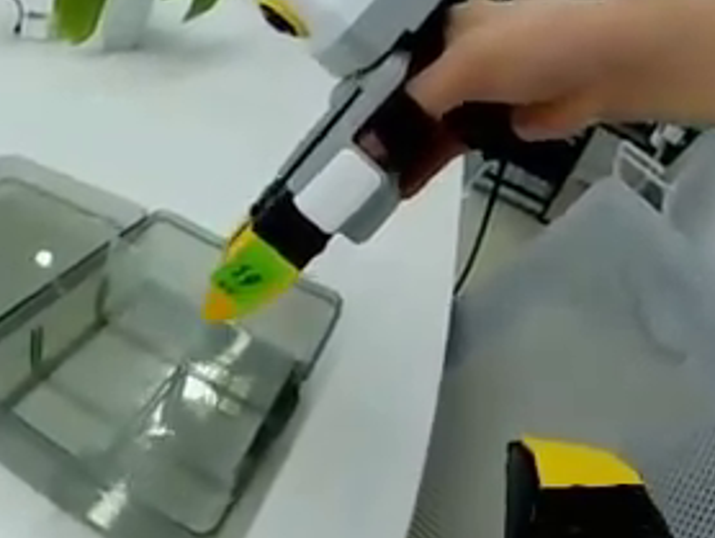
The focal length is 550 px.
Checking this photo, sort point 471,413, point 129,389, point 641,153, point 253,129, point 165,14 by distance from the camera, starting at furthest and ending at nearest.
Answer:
1. point 641,153
2. point 165,14
3. point 253,129
4. point 471,413
5. point 129,389

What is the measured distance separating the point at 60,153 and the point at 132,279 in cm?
17.7

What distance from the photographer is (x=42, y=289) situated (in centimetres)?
20.4

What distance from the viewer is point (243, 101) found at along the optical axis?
0.623 meters

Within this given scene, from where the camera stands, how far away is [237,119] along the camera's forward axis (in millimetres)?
568

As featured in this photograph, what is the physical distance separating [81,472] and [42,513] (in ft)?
0.145

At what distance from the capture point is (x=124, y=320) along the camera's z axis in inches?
10.40

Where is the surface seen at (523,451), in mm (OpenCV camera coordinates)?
(37, 39, 109)

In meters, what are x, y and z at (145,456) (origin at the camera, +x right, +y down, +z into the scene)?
(-0.085, 0.082, 0.208)

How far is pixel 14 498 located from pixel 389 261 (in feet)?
1.068

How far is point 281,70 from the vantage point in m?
0.809

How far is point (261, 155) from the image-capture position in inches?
20.04

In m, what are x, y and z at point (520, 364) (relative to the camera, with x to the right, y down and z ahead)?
(0.103, 0.059, 0.323)

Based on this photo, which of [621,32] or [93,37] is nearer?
[621,32]

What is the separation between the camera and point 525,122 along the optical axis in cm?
22.7

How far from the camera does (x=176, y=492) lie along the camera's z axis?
201mm

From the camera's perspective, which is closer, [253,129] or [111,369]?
[111,369]

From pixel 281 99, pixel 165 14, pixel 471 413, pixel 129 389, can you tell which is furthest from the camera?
pixel 165 14

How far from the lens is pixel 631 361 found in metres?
0.262

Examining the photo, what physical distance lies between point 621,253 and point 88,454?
0.314m

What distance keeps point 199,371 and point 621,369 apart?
222 millimetres

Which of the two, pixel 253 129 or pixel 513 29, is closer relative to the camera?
pixel 513 29

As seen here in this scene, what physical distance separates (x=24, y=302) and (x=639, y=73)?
0.278 metres
